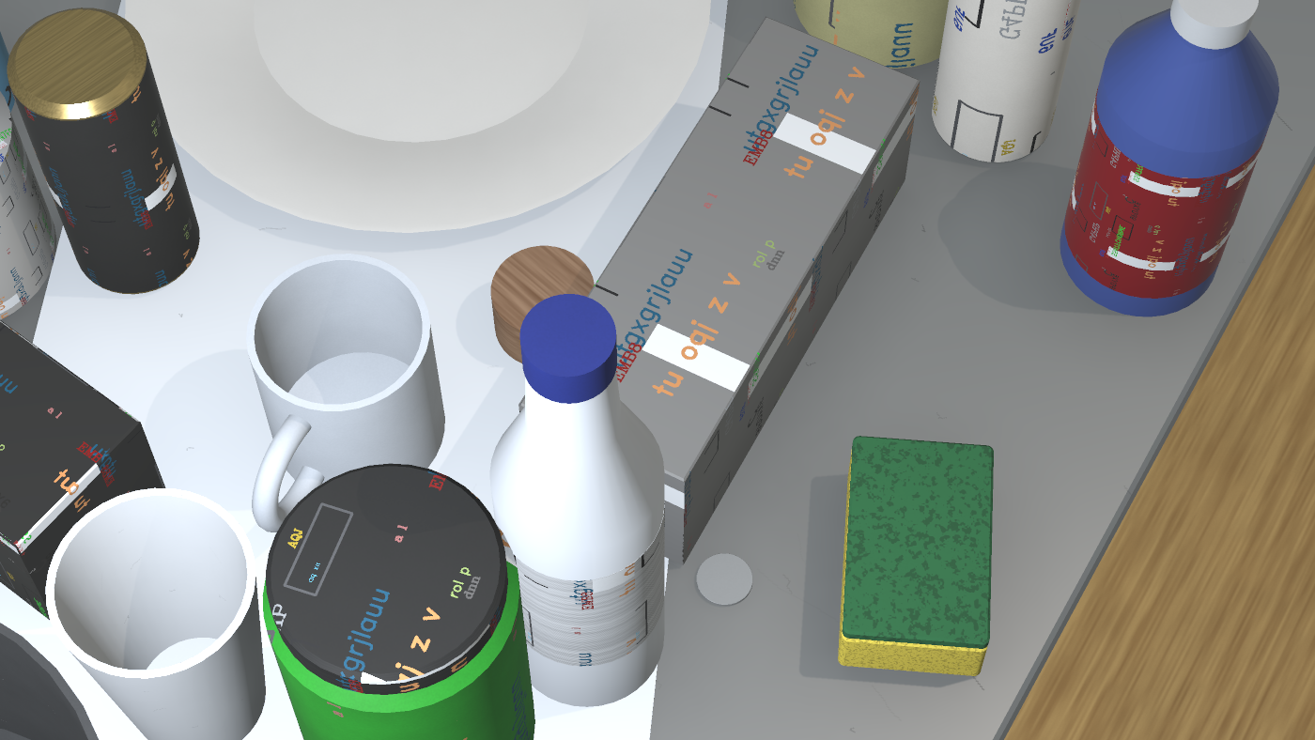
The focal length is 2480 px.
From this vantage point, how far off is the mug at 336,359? 1.027 m
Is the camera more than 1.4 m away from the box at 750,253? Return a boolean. False
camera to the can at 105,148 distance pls 0.953 m
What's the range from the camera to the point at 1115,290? 1.031 m
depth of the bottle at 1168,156 0.943 m
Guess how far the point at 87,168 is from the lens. 0.962 m
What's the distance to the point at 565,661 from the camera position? 0.918 m
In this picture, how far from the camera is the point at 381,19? 1.115 m
